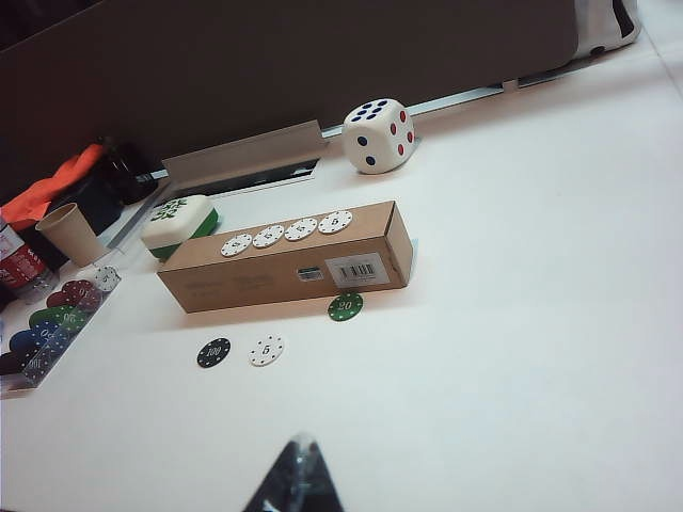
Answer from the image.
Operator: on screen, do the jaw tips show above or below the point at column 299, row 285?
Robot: below
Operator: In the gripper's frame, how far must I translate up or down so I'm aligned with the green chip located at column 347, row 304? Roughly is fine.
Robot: 9 inches down
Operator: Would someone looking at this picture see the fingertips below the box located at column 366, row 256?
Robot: yep
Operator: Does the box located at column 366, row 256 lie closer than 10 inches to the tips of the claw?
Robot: nope
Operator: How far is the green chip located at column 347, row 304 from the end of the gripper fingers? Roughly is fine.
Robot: 16 inches
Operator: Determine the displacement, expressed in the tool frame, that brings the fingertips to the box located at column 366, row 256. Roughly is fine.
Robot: 1 inch right, 7 inches down, 14 inches forward
